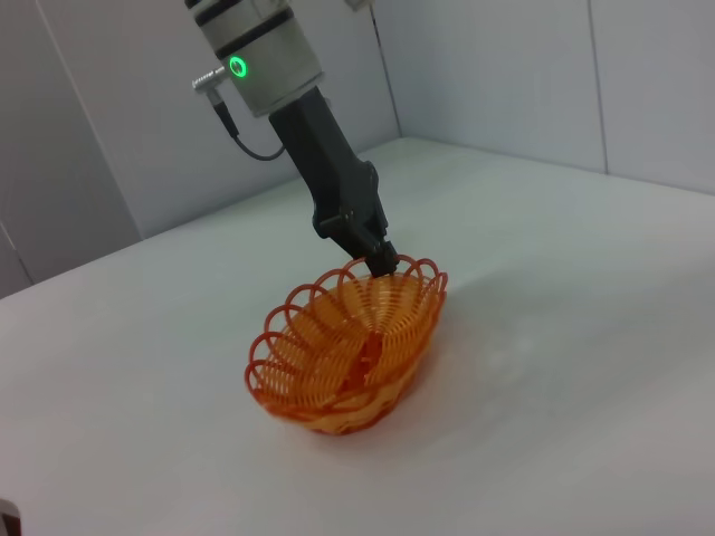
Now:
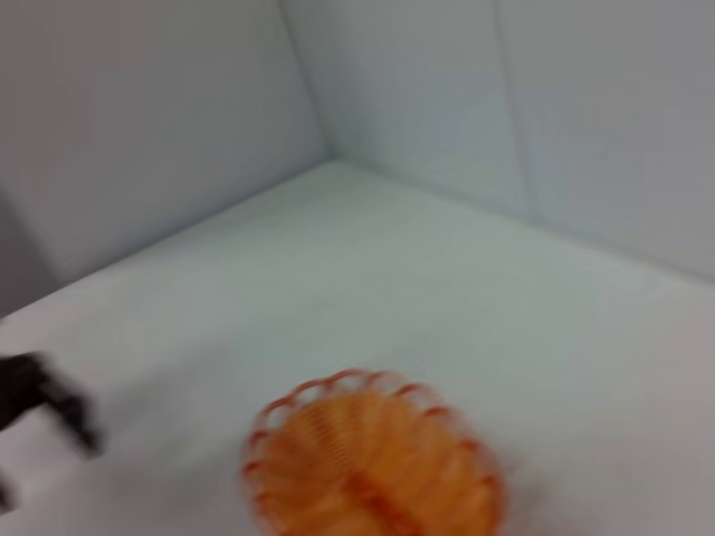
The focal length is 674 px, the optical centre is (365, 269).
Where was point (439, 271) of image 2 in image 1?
[512, 211]
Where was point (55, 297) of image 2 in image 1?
[140, 246]
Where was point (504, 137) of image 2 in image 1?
[579, 86]
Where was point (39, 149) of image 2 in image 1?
[135, 106]
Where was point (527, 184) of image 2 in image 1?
[601, 131]
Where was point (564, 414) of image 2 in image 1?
[645, 306]
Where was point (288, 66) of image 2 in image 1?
[363, 45]
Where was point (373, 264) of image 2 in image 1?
[446, 209]
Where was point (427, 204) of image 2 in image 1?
[496, 165]
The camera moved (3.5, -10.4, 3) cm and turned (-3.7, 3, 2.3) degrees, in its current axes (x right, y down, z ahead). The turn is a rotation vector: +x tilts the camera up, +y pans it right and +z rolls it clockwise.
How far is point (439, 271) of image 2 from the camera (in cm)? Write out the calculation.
In image 1: (512, 211)
Lens distortion: small
Corrected for the turn = (512, 211) rotated by (3.7, -3, -2.3) degrees = (473, 162)
Shift in y = 162 - 271 = -109 px
Pixels from centre = 162 - 269 = -107 px
Depth = (focal length * move down - pixels from centre * move ahead) / shift = (674 * (-10.4) - (-107) * 3) / (-109) = (-7009.6 - (-321)) / (-109) = -6688.6 / (-109) = 61.4 cm
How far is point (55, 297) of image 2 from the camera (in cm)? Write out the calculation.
In image 1: (140, 246)
Lens distortion: small
Corrected for the turn = (140, 246) rotated by (3.7, -3, -2.3) degrees = (97, 211)
Shift in y = 211 - 297 = -86 px
Pixels from centre = 211 - 269 = -58 px
Depth = (focal length * move down - pixels from centre * move ahead) / shift = (674 * (-10.4) - (-58) * 3) / (-86) = (-7009.6 - (-174)) / (-86) = -6835.6 / (-86) = 79.5 cm
